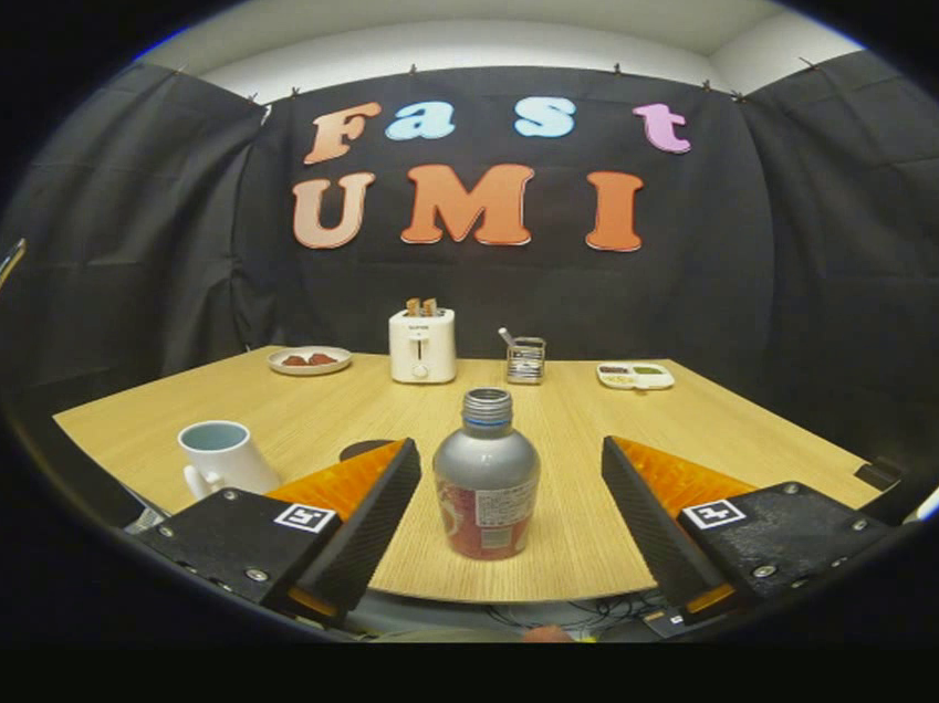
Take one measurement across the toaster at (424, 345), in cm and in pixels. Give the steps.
Actual span ≈ 13.9 cm
Edges: (389, 348), (454, 344)
Span in the image = √((454 - 389)² + (348 - 344)²) = 65 px
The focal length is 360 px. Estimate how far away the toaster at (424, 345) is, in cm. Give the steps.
Depth = focal length · actual span / span in the image = 360 · 13.9 / 65 = 77.0 cm
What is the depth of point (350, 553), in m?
0.064
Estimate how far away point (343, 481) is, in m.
0.103
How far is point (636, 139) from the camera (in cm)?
89.4
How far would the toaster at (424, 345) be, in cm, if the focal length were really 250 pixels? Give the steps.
Depth = focal length · actual span / span in the image = 250 · 13.9 / 65 = 53.5 cm
